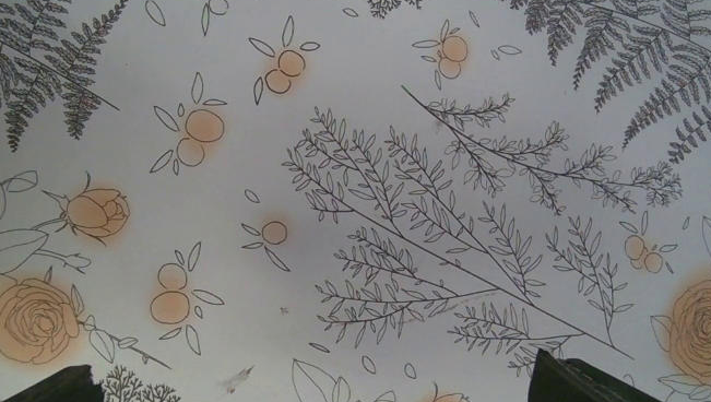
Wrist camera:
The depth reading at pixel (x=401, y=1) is 0.175 metres.
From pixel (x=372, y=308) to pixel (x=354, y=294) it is 0.008 metres.
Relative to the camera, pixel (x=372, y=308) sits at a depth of 0.165 metres.
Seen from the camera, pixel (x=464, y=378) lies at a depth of 0.171 metres.
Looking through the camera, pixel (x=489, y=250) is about 0.177 metres away.
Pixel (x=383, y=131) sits 0.170 metres from the camera.
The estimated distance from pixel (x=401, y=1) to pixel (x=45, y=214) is 0.143 metres.
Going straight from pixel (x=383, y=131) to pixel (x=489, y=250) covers 0.059 metres.
